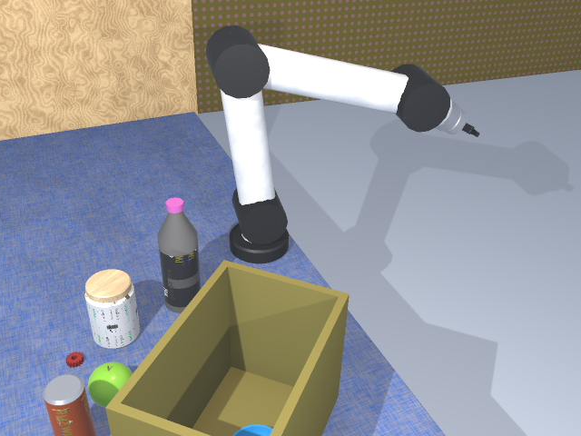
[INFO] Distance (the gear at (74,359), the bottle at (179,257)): 0.24 meters
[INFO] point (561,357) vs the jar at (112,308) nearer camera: The jar at (112,308)
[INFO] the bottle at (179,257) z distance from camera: 1.08 meters
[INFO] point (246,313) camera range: 0.96 meters
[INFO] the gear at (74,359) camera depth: 1.05 meters
